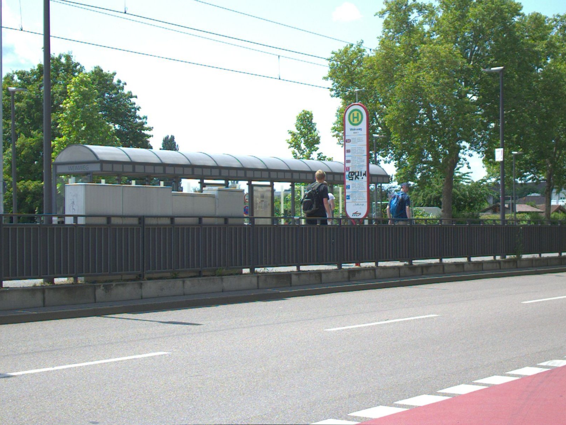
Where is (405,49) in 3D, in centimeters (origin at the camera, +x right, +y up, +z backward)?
(809, 1065, -7995)

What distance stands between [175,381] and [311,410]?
5.48 feet

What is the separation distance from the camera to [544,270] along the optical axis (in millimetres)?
28938

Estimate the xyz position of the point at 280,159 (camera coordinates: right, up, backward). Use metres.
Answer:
(-0.07, 1.75, -40.67)

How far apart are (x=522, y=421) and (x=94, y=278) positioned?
31.0ft

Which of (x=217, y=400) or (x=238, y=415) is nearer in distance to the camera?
(x=238, y=415)

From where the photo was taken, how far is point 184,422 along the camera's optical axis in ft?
27.6

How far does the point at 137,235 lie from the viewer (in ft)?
58.1

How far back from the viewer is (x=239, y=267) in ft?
64.9

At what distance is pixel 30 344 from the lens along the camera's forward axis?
12775mm

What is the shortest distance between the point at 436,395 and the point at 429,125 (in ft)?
224

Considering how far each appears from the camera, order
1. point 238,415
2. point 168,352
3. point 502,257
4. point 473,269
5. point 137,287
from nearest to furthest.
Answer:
1. point 238,415
2. point 168,352
3. point 137,287
4. point 473,269
5. point 502,257

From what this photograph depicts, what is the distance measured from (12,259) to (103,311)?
1411 millimetres

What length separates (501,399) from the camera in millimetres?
9656

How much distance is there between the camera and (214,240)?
19.2 metres

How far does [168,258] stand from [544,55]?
215ft

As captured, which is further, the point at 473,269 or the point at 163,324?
the point at 473,269

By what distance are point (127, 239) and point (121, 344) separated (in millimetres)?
4599

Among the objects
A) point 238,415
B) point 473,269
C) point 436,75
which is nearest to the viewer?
point 238,415

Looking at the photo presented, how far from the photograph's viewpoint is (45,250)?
16126 mm

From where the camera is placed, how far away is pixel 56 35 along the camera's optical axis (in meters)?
16.5

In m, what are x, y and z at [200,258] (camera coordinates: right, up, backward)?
(-1.28, -0.72, -18.90)

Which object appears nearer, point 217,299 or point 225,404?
point 225,404
